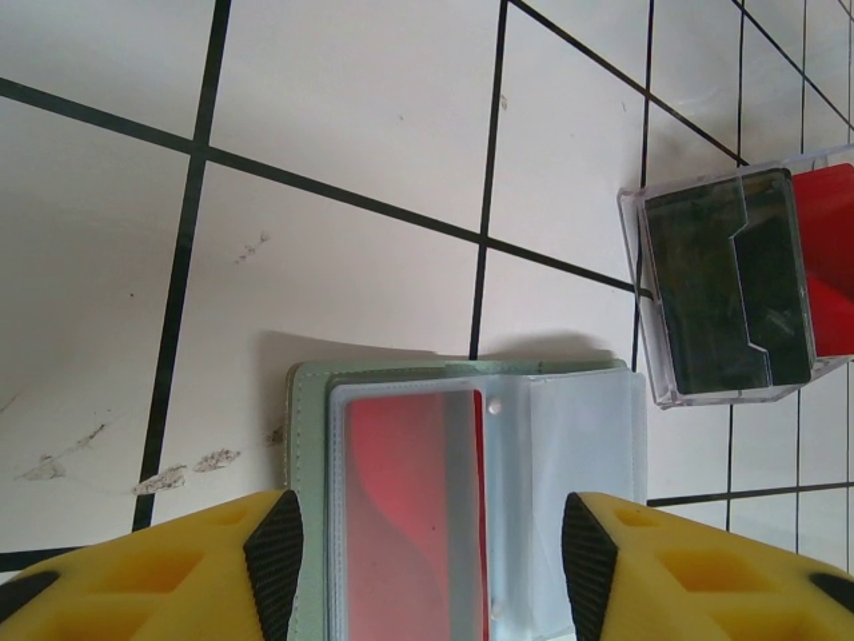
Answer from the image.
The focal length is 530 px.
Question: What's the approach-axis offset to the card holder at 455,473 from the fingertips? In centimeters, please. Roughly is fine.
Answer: Roughly 7 centimeters.

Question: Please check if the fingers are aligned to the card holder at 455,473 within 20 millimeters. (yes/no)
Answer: No.

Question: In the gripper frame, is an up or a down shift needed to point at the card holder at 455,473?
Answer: Down.

